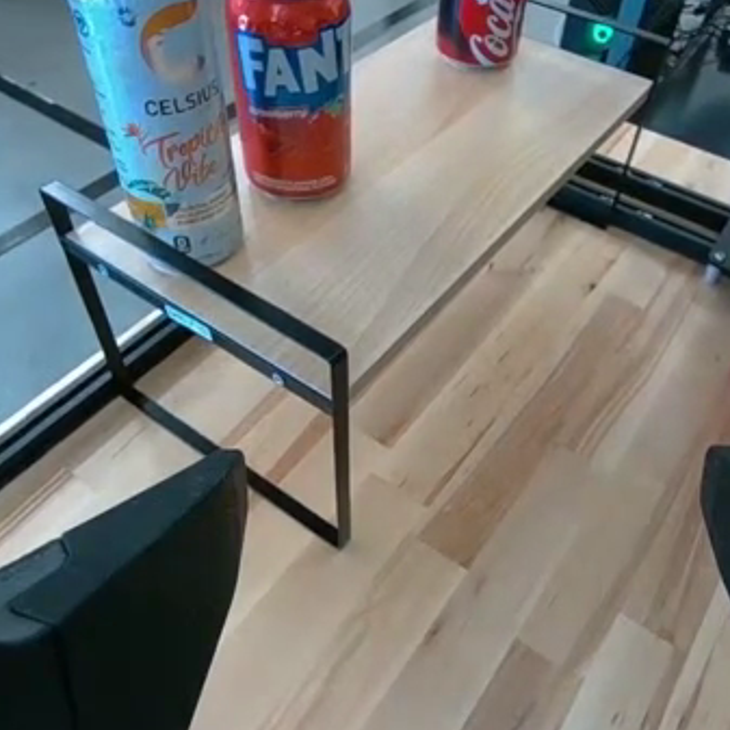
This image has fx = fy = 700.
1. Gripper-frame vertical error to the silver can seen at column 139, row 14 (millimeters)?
It's 91 millimeters up.
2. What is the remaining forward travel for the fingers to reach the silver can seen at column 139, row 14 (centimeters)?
21.0 centimeters or so.
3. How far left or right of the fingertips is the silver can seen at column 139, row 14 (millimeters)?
119 millimeters left, more or less.
